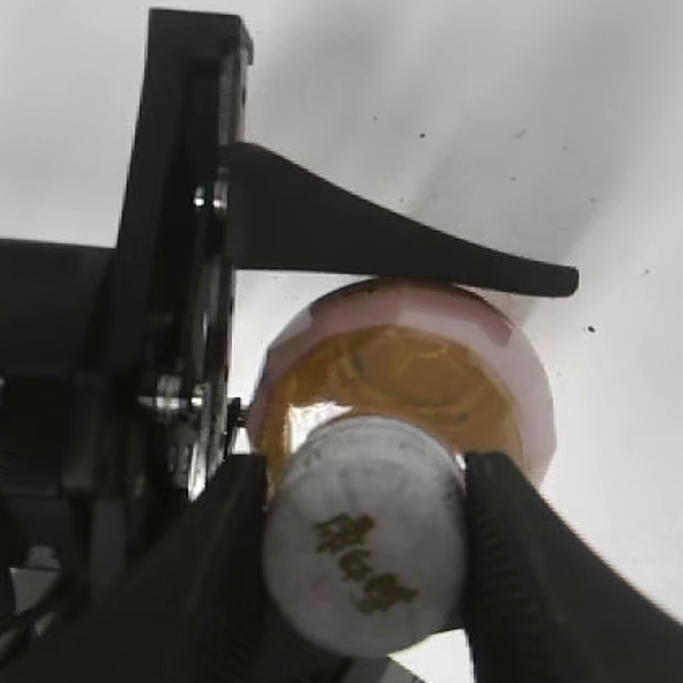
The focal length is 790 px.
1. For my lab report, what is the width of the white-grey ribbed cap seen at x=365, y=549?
2.7 cm
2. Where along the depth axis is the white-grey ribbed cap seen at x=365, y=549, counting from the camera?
10.4 cm
